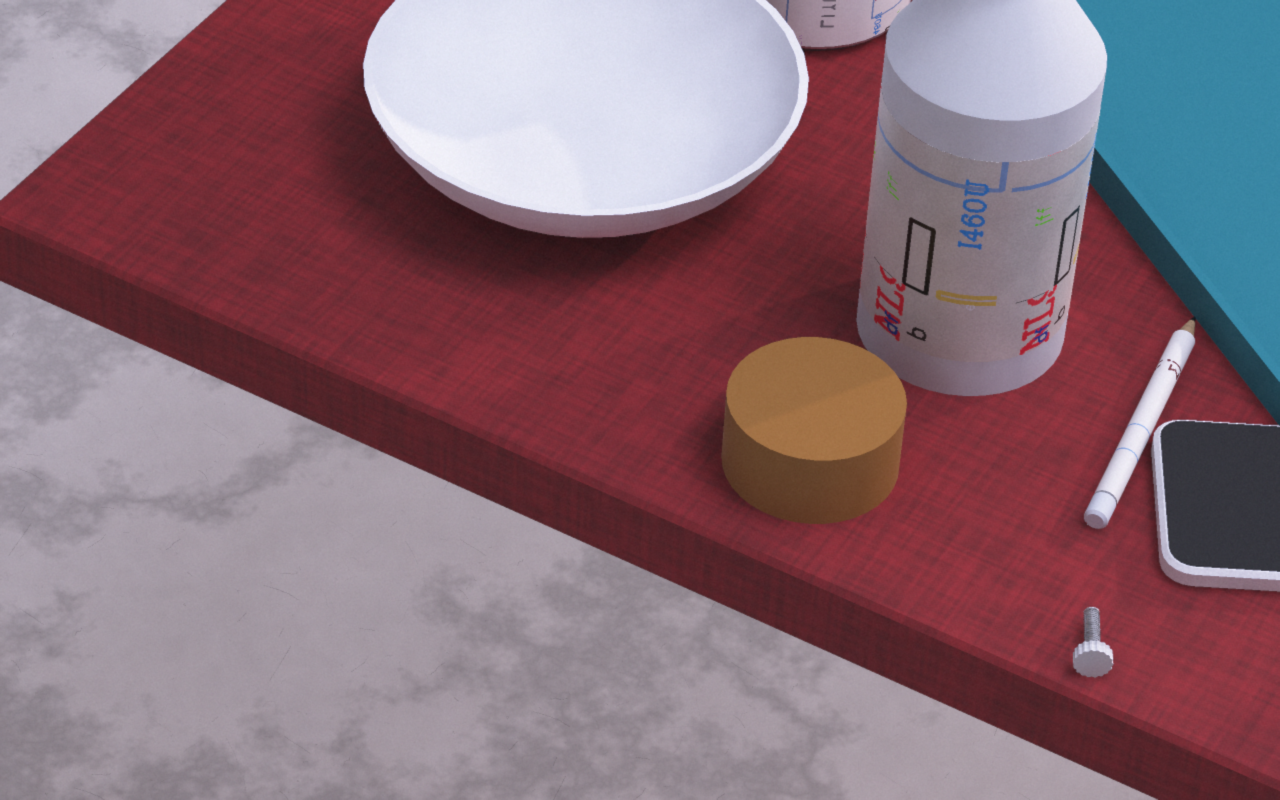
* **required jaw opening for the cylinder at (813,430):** 0.06 m
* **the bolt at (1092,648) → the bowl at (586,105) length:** 0.30 m
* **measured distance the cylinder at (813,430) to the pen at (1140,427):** 0.11 m
